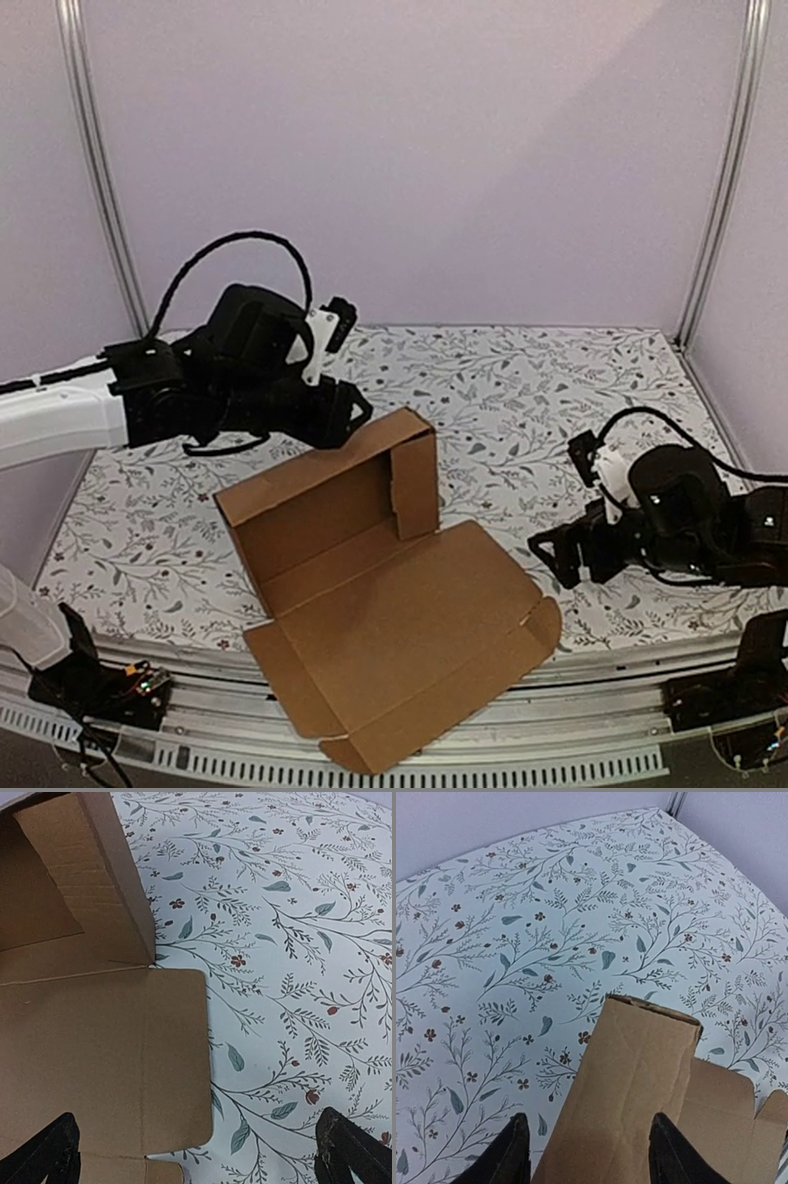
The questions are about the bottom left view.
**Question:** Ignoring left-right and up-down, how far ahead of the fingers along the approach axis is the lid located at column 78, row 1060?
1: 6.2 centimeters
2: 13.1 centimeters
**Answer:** 2

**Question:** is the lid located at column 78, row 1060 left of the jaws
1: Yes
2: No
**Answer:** 1

